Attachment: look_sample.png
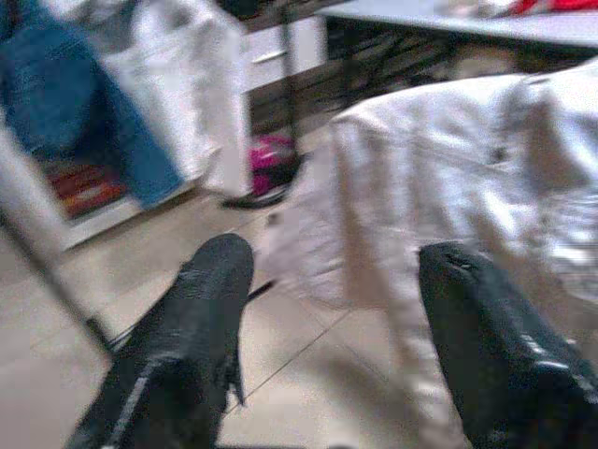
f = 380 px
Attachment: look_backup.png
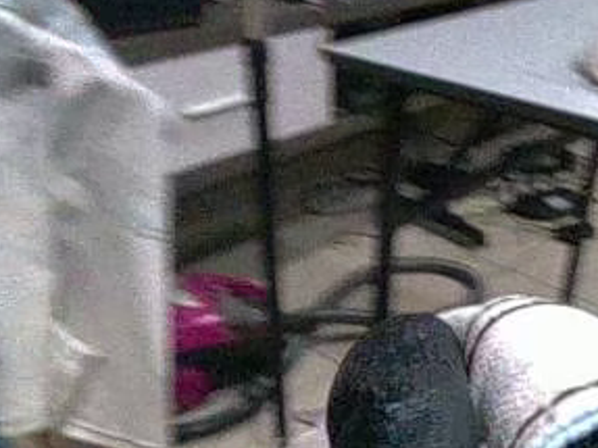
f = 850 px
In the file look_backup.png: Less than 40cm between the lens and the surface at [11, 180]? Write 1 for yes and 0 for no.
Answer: 0
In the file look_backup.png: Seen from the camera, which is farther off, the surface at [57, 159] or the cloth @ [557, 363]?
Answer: The surface at [57, 159]
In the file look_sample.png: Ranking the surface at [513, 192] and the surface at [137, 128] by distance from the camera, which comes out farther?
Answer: The surface at [137, 128]
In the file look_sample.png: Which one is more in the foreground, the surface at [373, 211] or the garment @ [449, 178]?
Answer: The garment @ [449, 178]
